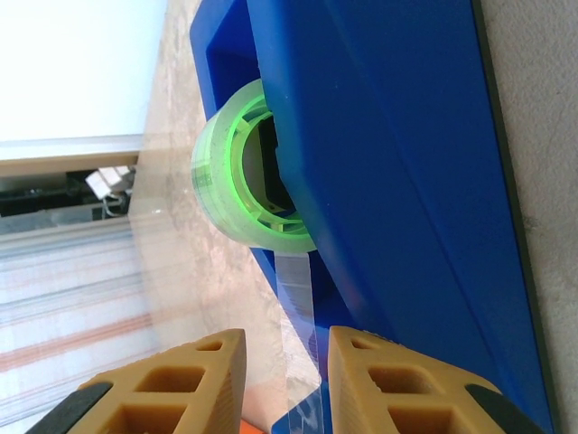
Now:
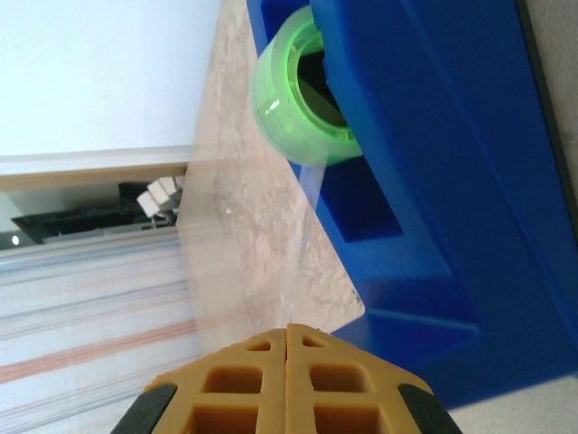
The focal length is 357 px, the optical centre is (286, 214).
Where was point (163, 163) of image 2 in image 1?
[113, 152]
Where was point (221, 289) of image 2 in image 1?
[176, 291]
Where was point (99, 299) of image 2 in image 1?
[44, 296]
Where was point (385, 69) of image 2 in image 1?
[346, 171]
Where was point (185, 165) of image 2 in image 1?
[136, 155]
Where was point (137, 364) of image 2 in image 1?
[89, 363]
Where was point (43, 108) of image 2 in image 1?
out of view
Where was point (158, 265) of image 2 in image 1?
[109, 258]
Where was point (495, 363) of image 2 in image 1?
out of view
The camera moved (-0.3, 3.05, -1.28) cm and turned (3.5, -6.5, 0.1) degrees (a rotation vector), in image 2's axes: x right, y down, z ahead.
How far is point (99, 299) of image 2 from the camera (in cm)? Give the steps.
Same point in image 1: (44, 296)
Lens distortion: small
With the camera's turn undone = (44, 296) rotated by (-3.5, 6.5, -0.1) degrees = (96, 313)
Disparity in y = 313 - 299 = 14 px
Pixels from centre = 313 - 214 = 99 px
Depth = (focal length · move down - pixels from centre · move ahead) / disparity = (357 · 3.05 - 99 · (-1.28)) / 14 = (1088.85 - (-126.72)) / 14 = 1215.57 / 14 = 86.8 cm
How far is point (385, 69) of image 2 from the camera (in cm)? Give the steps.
Same point in image 1: (346, 171)
Lens distortion: small
With the camera's turn undone = (346, 171) rotated by (-3.5, 6.5, -0.1) degrees = (388, 192)
Disparity in y = 192 - 69 = 123 px
Pixels from centre = 192 - 214 = -22 px
Depth = (focal length · move down - pixels from centre · move ahead) / disparity = (357 · 3.05 - (-22) · (-1.28)) / 123 = (1088.85 - 28.16) / 123 = 1060.69 / 123 = 8.6 cm
